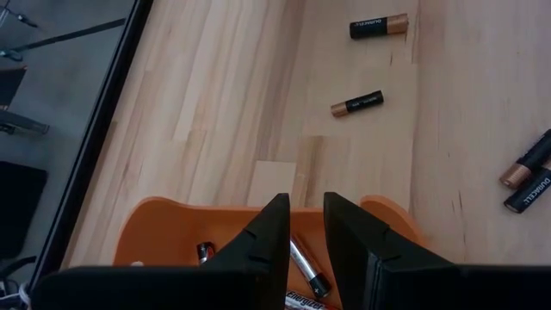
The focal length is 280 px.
From the current fingertip position, the orange tray at (169, 225) is reached by moving 9.7 centimetres to the left, 7.1 centimetres down and 9.3 centimetres forward.
The distance separating the black-and-copper battery at (391, 25) from the fingertips is 20.3 centimetres.
